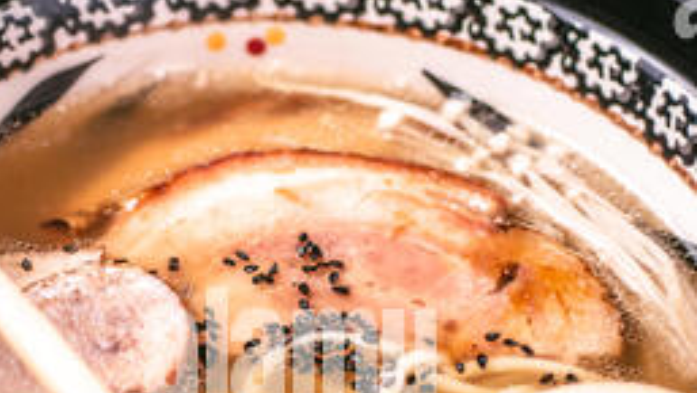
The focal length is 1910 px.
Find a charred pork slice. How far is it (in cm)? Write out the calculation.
Position in the image: (370, 250)
Edges: (120, 212), (608, 299)
Apparent size = √((608 − 120)² + (299 − 212)²) = 496 px
Real size ≈ 10.8 cm
Distance from the camera = focal length × real size ÷ apparent size = 1910 × 10.8 ÷ 496 = 41.6 cm
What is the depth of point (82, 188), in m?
0.430
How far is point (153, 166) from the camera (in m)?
0.439
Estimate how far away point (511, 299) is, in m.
0.407
